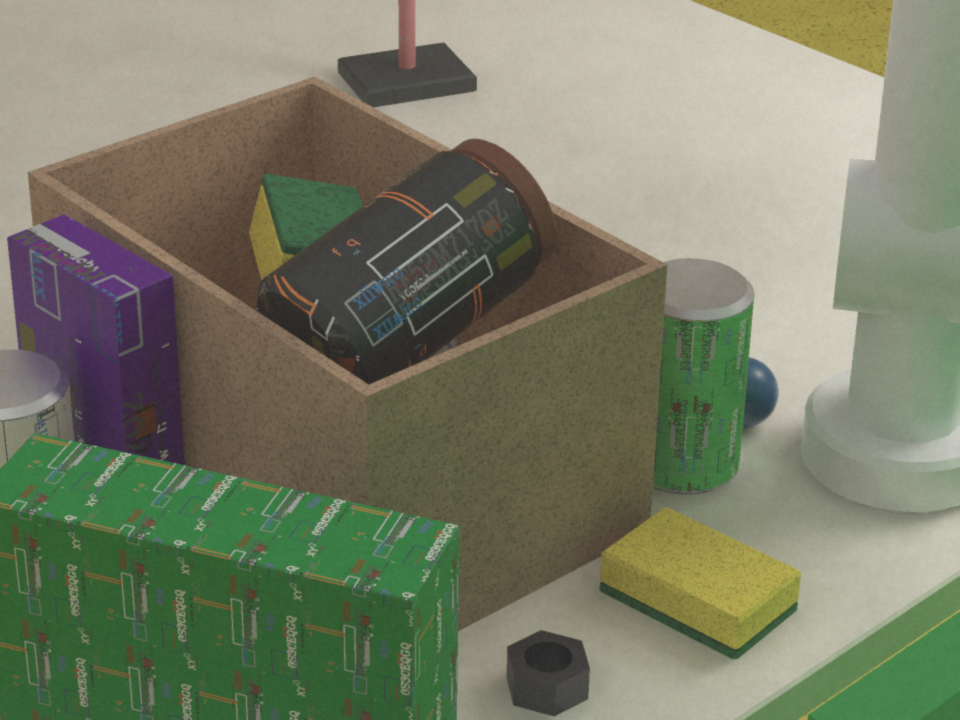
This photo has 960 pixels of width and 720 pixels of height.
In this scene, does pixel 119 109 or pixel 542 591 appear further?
pixel 119 109

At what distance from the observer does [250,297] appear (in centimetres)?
143.4

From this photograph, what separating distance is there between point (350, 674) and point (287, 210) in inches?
13.82

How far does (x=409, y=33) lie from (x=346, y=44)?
0.341 feet

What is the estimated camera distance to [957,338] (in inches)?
50.77

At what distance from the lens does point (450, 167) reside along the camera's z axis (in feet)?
3.919

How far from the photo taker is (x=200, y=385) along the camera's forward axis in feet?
4.008

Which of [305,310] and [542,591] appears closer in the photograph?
[305,310]

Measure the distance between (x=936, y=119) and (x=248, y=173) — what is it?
417 mm

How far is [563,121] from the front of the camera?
1747mm

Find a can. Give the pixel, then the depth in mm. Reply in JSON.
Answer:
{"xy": [702, 376], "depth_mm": 1287}

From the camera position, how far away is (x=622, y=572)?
1.234 metres

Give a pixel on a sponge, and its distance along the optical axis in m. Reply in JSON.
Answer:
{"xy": [700, 582], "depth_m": 1.218}

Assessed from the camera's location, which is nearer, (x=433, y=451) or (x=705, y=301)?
(x=433, y=451)

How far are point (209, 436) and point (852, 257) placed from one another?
357 millimetres

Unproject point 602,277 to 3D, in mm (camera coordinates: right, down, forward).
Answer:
(65, -44, 1246)

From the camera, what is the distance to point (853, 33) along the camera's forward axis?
339.0 cm

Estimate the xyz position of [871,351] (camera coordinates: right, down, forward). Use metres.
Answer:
(0.218, -0.005, 1.303)

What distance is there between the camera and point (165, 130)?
4.391 feet
